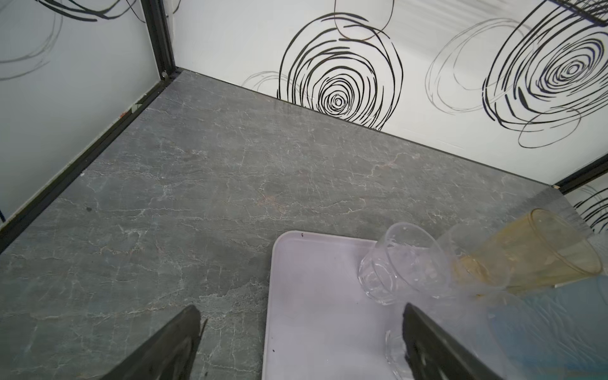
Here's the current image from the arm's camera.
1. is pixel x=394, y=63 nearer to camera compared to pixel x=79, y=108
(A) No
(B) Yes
A
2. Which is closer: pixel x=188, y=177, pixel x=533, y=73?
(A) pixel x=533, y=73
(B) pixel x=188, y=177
B
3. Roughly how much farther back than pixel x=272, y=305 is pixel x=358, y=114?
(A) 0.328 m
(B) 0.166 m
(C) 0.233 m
A
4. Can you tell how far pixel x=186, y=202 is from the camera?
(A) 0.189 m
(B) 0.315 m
B
